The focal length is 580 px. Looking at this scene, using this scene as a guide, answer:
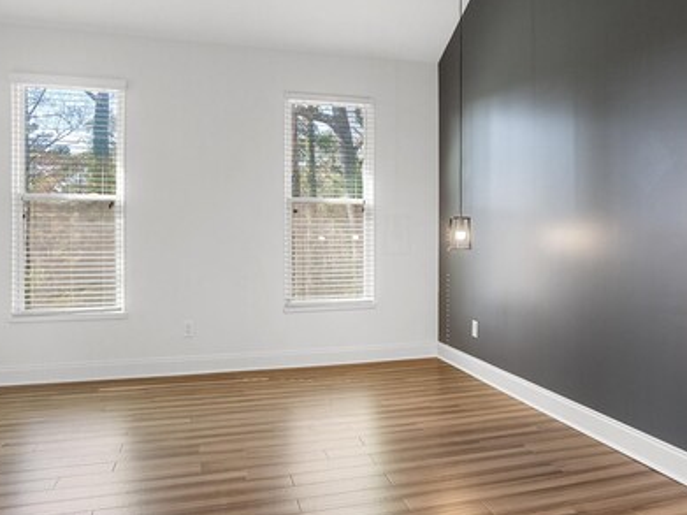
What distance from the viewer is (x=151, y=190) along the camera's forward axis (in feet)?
15.8

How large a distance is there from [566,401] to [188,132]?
3551 millimetres

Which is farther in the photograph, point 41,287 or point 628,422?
point 41,287

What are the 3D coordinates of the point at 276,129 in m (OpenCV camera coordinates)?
(-0.56, -1.11, 5.03)

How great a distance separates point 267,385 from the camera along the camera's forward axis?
14.7ft

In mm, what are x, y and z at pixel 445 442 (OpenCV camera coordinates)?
(567, 1012, 3158)

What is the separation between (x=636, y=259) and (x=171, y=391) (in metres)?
3.33

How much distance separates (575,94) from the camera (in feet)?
10.6

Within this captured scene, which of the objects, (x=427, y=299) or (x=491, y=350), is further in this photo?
(x=427, y=299)

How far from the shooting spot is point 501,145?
4.13m

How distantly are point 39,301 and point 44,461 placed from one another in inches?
77.3

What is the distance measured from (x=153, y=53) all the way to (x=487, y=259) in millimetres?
3173

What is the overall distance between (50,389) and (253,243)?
184cm

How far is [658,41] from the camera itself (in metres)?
2.61

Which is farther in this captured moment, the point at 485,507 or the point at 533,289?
the point at 533,289

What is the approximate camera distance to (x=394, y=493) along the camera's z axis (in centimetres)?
253

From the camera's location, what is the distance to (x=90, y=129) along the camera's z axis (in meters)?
4.73

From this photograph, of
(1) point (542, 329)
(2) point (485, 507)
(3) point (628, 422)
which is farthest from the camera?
(1) point (542, 329)

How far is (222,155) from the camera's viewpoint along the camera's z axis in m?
4.93

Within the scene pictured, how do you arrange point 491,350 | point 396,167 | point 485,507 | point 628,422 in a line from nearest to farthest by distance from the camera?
point 485,507 < point 628,422 < point 491,350 < point 396,167

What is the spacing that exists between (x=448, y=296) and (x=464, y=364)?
65 cm

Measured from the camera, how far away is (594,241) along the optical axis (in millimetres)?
3095

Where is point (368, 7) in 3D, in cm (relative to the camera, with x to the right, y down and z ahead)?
(21, -201, 457)
